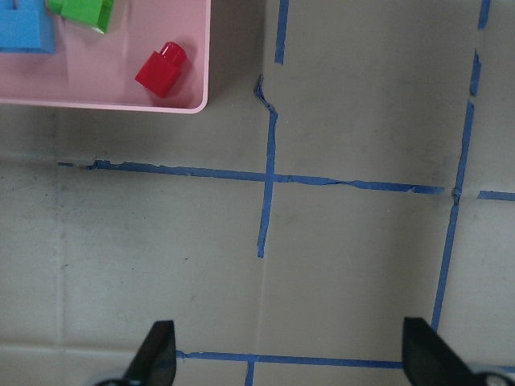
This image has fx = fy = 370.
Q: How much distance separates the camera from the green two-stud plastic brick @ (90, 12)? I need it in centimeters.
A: about 37.9 cm
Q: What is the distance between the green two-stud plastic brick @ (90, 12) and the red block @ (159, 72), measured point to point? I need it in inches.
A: about 3.5 in
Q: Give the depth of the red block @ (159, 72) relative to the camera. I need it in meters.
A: about 0.396 m
